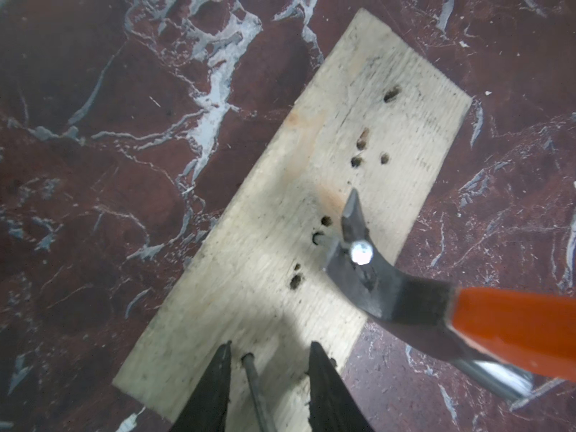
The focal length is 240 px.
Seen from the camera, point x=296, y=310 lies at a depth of 11 centimeters.
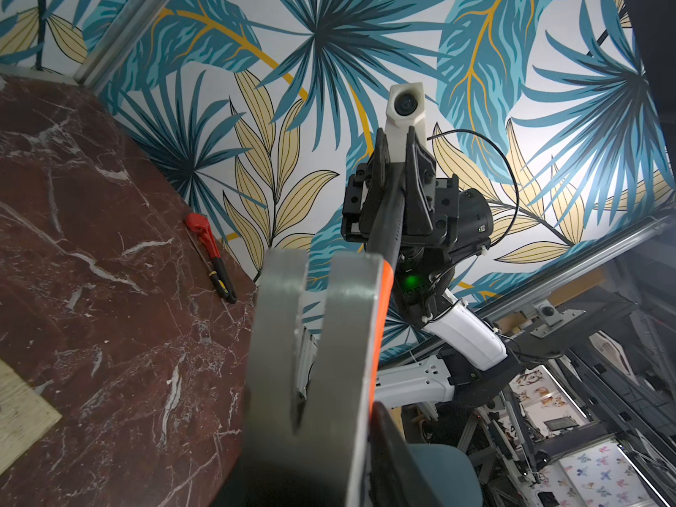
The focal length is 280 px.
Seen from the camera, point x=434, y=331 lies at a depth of 40 centimeters.
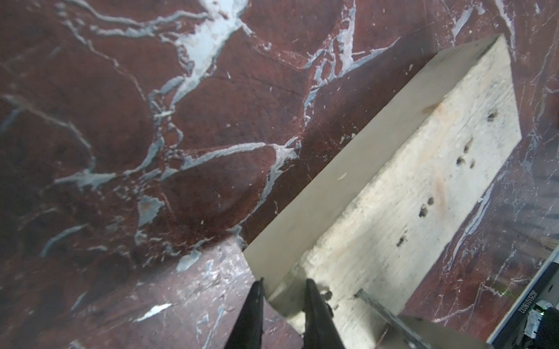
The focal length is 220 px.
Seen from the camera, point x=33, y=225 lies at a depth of 9 centimeters.
